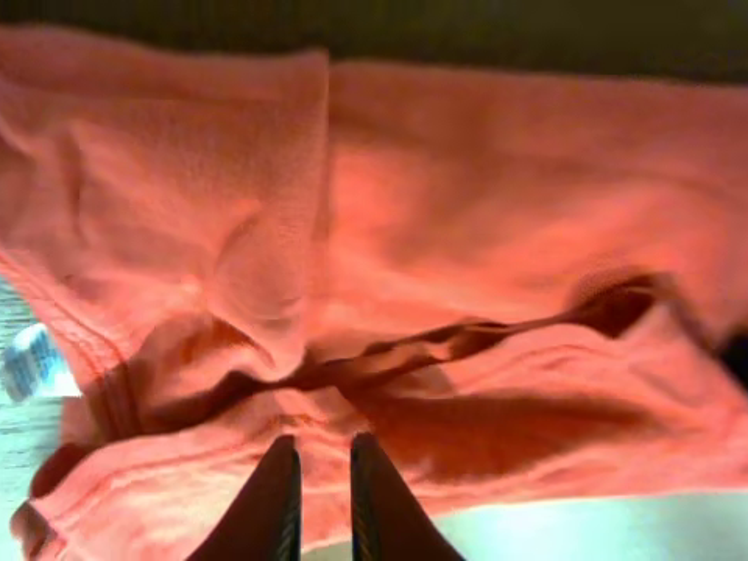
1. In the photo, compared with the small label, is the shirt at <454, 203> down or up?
Up.
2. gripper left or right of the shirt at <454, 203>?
Left.
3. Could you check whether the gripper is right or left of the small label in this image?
Right.
